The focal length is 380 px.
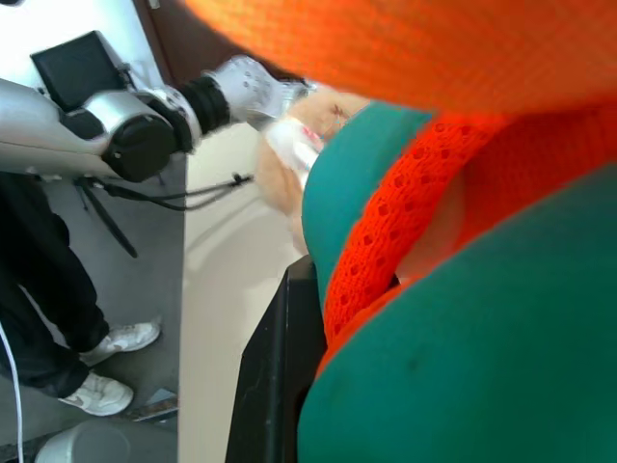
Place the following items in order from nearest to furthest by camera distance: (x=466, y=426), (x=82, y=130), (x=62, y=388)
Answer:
(x=466, y=426) → (x=82, y=130) → (x=62, y=388)

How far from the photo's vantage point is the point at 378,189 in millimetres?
62

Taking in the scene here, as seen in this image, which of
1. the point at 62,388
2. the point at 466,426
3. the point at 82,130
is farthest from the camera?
the point at 62,388

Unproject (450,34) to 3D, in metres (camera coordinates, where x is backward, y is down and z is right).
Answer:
(-0.055, -0.029, 0.021)

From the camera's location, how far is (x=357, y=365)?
5.4 centimetres

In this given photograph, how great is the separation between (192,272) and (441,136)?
383mm

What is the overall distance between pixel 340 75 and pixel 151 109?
31.9cm

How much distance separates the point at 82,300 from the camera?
0.904 meters

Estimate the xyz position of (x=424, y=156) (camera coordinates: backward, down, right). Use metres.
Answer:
(-0.063, -0.012, 0.020)

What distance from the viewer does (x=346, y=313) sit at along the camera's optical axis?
0.200 ft

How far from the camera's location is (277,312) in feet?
0.230

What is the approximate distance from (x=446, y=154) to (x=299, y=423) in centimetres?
4.9

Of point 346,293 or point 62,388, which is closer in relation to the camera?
point 346,293

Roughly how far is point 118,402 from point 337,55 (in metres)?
1.073

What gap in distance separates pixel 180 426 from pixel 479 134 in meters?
0.314

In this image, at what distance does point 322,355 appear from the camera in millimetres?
61

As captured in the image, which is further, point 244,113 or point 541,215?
point 244,113

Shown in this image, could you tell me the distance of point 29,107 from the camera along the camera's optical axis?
0.279m

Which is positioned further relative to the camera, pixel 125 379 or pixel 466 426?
pixel 125 379

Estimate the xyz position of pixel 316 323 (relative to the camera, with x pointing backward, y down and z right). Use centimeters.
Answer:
(-6.5, 1.6, 0.2)

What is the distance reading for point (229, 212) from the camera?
47.2 centimetres

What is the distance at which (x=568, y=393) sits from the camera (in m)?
0.046

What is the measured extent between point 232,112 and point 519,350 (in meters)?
0.374
